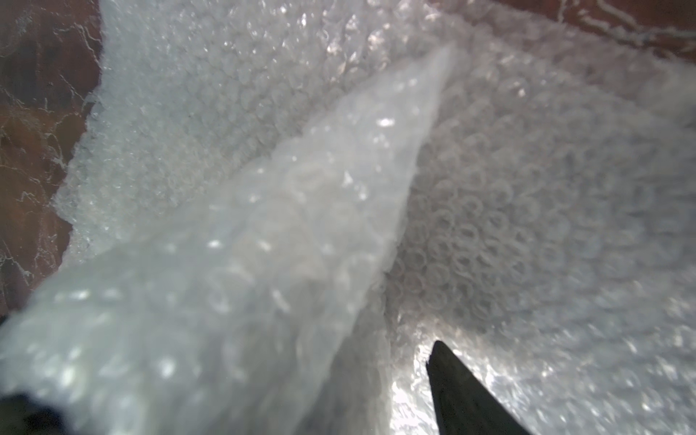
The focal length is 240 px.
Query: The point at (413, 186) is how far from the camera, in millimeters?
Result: 110 mm
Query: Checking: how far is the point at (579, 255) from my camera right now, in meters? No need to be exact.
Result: 0.09 m
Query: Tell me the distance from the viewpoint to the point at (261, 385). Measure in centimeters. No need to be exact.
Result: 11 cm
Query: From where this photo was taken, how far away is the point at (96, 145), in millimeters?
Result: 190 mm
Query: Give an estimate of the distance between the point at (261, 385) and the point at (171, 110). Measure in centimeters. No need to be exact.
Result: 16 cm
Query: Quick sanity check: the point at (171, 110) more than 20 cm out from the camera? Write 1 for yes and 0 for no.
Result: 0
